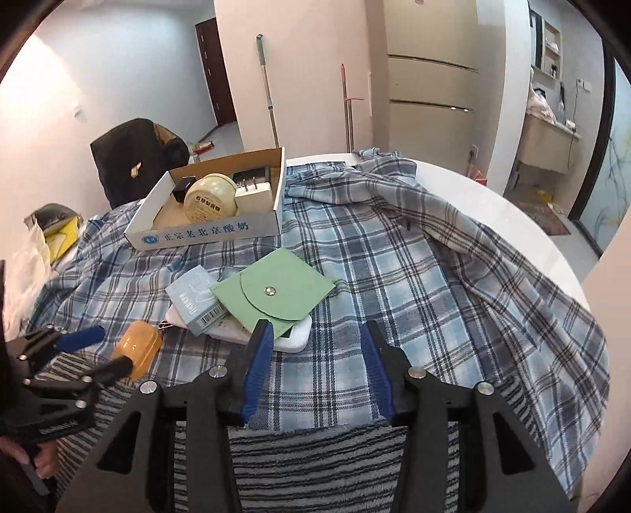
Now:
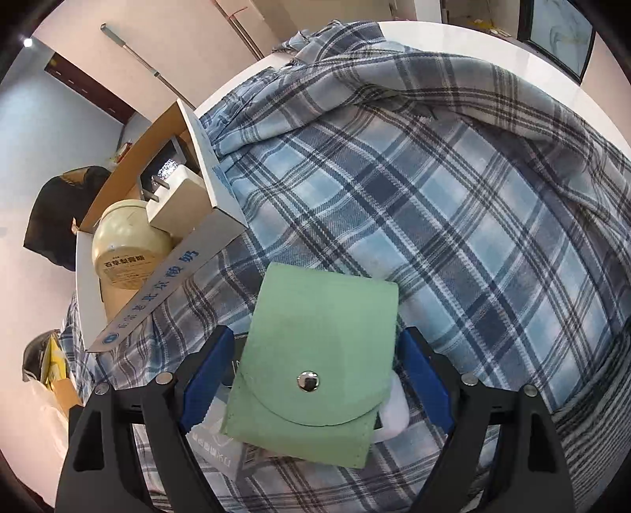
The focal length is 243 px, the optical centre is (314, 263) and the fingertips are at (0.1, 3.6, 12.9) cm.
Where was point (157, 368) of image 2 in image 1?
[172, 270]
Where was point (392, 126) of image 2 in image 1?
[381, 224]
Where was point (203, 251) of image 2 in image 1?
[250, 229]
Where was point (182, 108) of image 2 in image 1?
[282, 155]
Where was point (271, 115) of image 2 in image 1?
[326, 189]
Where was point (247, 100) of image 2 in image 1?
[319, 174]
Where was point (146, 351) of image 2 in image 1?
[170, 260]
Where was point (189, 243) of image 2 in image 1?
[247, 219]
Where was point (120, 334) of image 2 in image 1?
[158, 242]
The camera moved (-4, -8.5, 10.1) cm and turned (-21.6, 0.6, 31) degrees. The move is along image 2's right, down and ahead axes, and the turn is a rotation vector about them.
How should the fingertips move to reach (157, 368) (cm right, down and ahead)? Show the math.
In image 1: (172, 270)
Lens distortion: too large to triangulate
Depth ≈ 16.0 cm
Right of the camera ≈ -13.3 cm
Down from the camera ≈ 8.9 cm
Offset = (right, down, depth) - fingertips = (-13.3, 8.9, 16.0) - (0.1, 3.6, 12.9) = (-13.4, 5.3, 3.1) cm
Between the fingers? no
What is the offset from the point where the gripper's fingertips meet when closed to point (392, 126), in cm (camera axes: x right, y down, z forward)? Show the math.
In image 1: (381, 224)
Lens distortion: too large to triangulate
Depth ≈ 14.6 cm
Right of the camera ≈ 5.5 cm
Down from the camera ≈ -9.8 cm
Offset = (right, down, depth) - fingertips = (5.5, -9.8, 14.6) - (0.1, 3.6, 12.9) = (5.4, -13.4, 1.7) cm
Between the fingers? no
